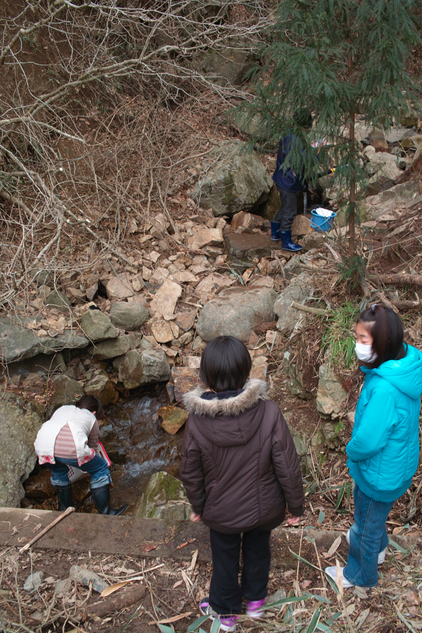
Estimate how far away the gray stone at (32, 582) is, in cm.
217.2
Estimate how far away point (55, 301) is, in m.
5.141
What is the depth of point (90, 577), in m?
2.176
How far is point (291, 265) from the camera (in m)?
5.539
